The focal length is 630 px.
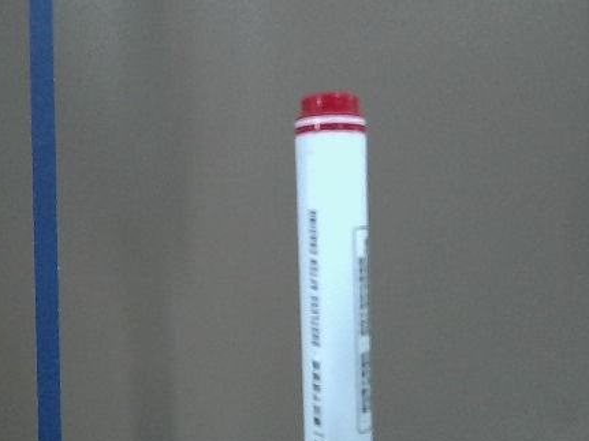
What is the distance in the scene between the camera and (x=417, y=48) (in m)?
0.271

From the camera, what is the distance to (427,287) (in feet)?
0.891

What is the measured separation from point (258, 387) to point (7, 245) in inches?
4.87

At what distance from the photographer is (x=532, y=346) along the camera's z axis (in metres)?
0.271

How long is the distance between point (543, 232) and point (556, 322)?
0.129 ft

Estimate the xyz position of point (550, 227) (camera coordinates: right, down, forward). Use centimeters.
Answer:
(10.9, 0.3, 27.1)

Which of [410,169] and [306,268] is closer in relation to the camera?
[306,268]

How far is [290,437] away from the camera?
10.68 inches

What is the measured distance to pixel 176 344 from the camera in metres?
0.271

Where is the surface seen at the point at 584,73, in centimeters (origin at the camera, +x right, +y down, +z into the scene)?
(12.3, -6.2, 27.1)

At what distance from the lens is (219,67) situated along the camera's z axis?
0.271m

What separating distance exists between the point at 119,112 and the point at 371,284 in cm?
13.0

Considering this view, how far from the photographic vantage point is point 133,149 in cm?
27.1

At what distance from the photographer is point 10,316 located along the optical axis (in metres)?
0.271

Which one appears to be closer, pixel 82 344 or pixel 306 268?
pixel 306 268

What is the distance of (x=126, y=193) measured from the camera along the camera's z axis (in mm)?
271

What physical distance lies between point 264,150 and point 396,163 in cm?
5.7

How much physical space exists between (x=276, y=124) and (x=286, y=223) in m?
0.042

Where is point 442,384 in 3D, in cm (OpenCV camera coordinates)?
(6.4, 7.1, 27.2)

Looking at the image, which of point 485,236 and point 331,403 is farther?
point 485,236
